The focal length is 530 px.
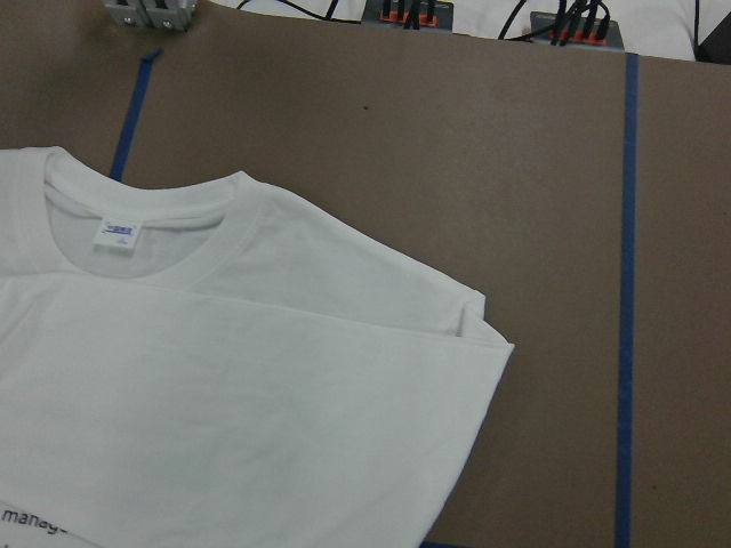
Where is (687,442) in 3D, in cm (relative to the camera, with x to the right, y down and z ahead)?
(22.1, 11.8, 36.3)

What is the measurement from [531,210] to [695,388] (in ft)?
0.561

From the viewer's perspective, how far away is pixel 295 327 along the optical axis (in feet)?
1.251

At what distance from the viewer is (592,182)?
415 millimetres

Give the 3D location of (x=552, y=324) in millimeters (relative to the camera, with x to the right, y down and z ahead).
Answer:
(135, 38, 384)

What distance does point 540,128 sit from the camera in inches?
16.79

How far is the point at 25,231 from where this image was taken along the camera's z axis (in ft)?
1.309

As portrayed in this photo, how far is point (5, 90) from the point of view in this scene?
432 mm

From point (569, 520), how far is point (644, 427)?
0.272 feet

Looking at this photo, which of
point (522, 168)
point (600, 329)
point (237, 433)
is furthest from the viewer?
point (522, 168)

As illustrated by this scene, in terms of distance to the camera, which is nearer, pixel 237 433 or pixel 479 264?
pixel 237 433

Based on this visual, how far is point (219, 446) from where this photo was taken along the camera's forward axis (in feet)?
1.174

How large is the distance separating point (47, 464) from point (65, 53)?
32.8 centimetres

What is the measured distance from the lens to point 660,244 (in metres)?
0.401

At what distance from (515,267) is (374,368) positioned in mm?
130

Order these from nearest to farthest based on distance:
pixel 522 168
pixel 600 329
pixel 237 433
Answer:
pixel 237 433 → pixel 600 329 → pixel 522 168

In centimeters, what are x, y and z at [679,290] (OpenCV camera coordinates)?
(23.2, 1.4, 39.2)

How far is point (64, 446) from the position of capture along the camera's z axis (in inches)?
13.99

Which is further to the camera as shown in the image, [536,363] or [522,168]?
[522,168]

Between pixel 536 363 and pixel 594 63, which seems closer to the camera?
pixel 536 363

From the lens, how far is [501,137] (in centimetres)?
42.4

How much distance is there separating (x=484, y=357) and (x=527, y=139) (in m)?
0.182

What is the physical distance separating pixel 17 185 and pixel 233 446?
26.3 centimetres
